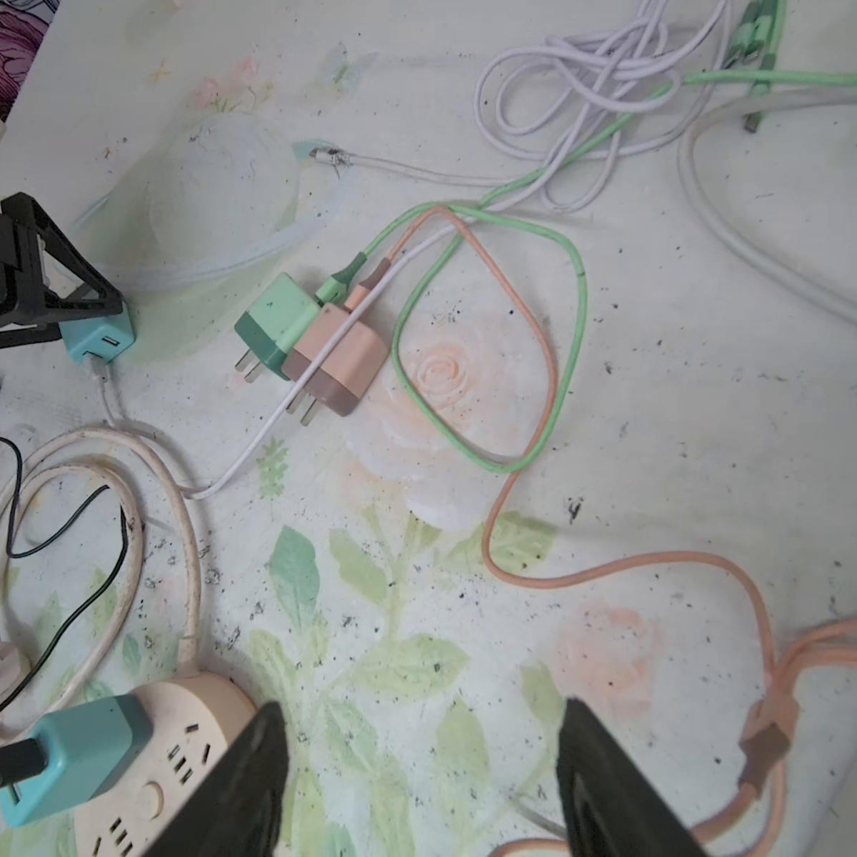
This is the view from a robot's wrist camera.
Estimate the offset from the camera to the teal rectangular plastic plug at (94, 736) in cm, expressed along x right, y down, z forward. (-14.7, 11.9, 21.5)
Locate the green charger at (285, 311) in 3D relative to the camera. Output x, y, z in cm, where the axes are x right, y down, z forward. (-7.8, -7.6, 27.4)
